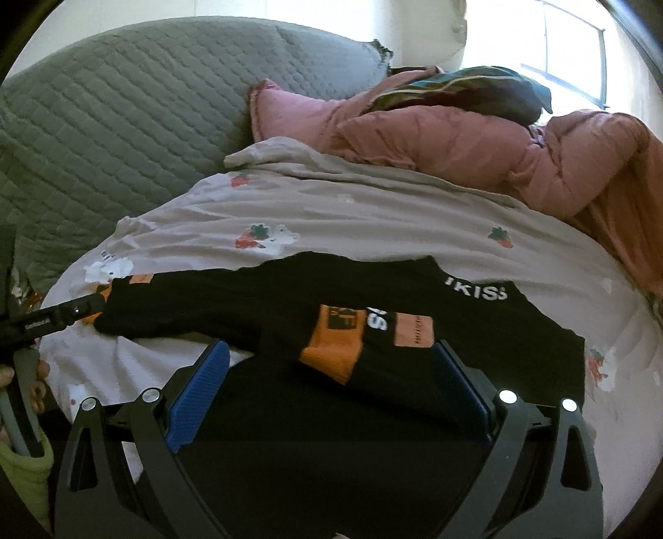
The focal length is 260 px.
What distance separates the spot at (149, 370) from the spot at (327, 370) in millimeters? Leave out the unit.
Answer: 185
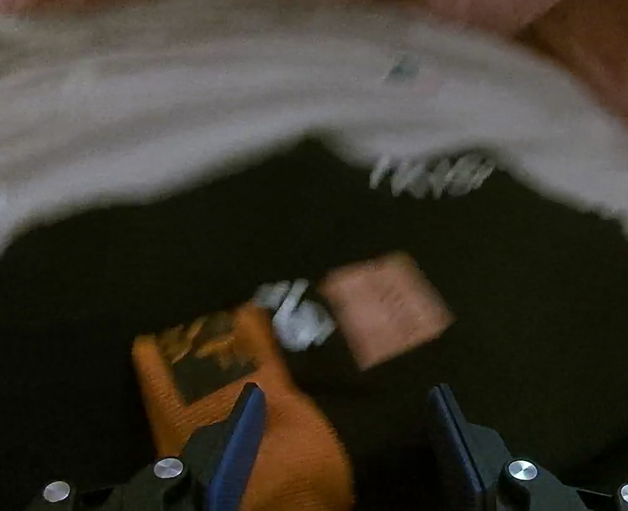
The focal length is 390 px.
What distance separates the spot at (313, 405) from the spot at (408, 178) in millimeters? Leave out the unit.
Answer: 157
